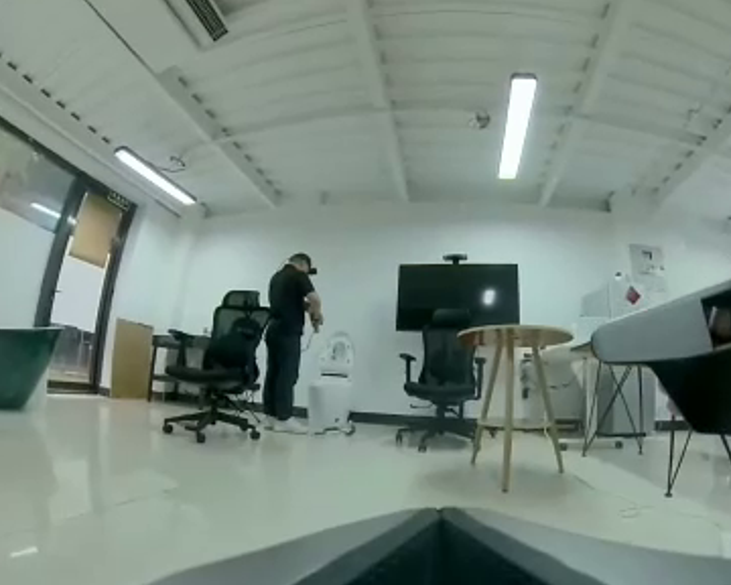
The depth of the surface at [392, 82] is 3.909m.
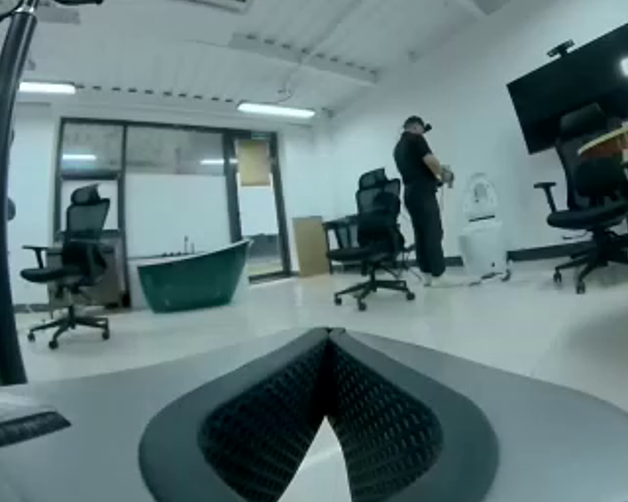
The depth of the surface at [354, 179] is 7.382m.
